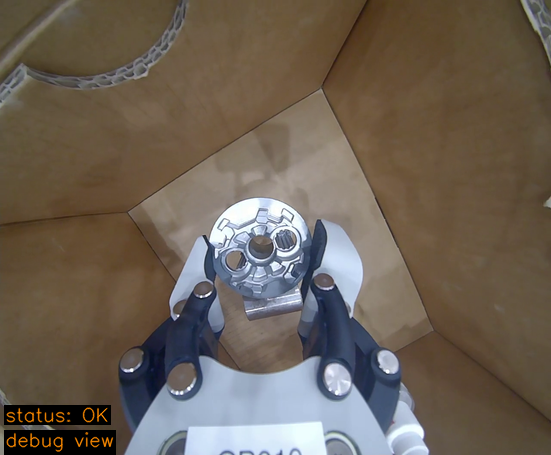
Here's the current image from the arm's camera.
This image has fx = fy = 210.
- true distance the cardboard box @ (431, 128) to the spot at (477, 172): 1.3in
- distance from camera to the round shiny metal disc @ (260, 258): 4.3in
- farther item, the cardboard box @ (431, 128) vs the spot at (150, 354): the cardboard box @ (431, 128)
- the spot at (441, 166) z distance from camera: 4.4in
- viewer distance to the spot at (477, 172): 3.6in
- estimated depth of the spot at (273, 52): 3.8in
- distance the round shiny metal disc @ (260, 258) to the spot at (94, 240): 5.1in
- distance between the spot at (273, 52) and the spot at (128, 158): 3.8in
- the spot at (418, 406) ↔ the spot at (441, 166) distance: 8.3in
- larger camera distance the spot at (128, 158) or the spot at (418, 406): the spot at (418, 406)
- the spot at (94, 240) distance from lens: 5.9in
